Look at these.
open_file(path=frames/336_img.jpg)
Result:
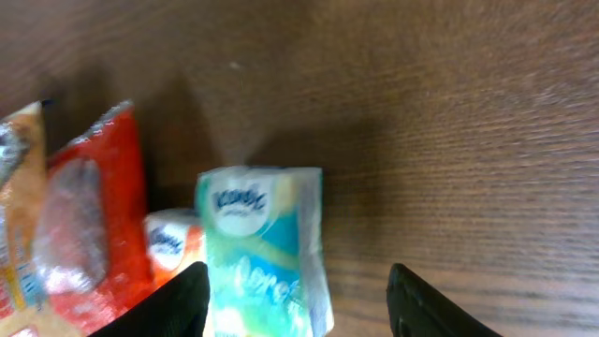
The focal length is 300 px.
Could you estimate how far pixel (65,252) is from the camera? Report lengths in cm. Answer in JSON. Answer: {"estimate_cm": 16.4}
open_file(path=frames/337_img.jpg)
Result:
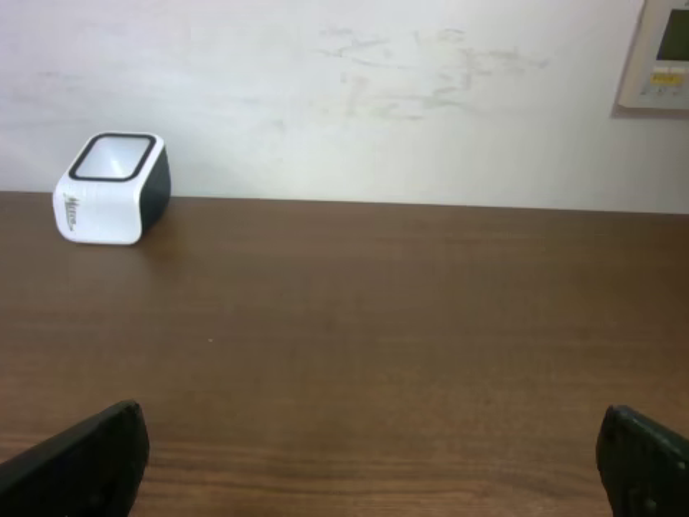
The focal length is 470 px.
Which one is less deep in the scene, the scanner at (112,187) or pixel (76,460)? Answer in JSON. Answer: {"estimate": "pixel (76,460)"}
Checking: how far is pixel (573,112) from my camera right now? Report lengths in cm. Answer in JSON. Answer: {"estimate_cm": 57.1}
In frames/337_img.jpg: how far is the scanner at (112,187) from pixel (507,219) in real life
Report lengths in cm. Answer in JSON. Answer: {"estimate_cm": 46.9}
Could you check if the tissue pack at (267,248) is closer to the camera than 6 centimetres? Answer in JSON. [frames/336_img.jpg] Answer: {"estimate": false}
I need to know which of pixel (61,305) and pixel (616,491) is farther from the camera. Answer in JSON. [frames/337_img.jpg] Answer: {"estimate": "pixel (61,305)"}
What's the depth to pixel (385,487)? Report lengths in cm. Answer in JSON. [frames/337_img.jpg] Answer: {"estimate_cm": 26.7}
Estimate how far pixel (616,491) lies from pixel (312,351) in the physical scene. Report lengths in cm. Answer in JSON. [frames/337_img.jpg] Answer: {"estimate_cm": 29.7}
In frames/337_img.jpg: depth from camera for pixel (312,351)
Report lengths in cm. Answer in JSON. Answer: {"estimate_cm": 37.0}
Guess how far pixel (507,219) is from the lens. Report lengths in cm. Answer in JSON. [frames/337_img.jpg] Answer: {"estimate_cm": 60.5}
